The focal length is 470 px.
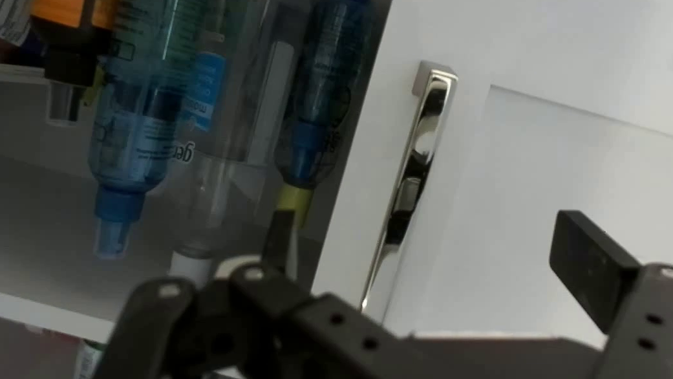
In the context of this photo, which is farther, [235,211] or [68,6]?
[235,211]

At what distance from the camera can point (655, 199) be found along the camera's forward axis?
0.785ft

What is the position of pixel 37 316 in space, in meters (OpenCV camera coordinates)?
(-0.186, 0.079, 0.297)

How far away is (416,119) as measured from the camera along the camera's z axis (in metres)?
0.201

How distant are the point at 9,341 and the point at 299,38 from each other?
347 mm

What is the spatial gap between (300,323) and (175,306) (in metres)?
0.030

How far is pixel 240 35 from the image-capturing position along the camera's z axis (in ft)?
1.011

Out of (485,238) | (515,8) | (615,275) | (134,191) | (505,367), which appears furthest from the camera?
(134,191)

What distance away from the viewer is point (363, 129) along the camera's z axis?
0.230 meters

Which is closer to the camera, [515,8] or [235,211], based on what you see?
[515,8]

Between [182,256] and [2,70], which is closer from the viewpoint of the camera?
[182,256]

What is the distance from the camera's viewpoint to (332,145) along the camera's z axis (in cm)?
33.6

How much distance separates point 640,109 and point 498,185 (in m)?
0.076

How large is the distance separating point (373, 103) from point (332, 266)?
0.084 metres

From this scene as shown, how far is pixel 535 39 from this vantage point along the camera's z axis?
0.224 meters

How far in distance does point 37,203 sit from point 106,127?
22.8 cm

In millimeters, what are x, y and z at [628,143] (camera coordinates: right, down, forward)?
(144, -23, 234)

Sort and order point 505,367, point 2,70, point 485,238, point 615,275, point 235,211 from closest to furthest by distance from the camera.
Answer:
1. point 505,367
2. point 615,275
3. point 485,238
4. point 235,211
5. point 2,70

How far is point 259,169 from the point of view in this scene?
33.9 cm

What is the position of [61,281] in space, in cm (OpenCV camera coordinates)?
(-18.8, 6.2, 32.6)

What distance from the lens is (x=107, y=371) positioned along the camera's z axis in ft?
0.277

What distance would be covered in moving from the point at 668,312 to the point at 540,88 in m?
0.156

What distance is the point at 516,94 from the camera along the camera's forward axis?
23.0 centimetres
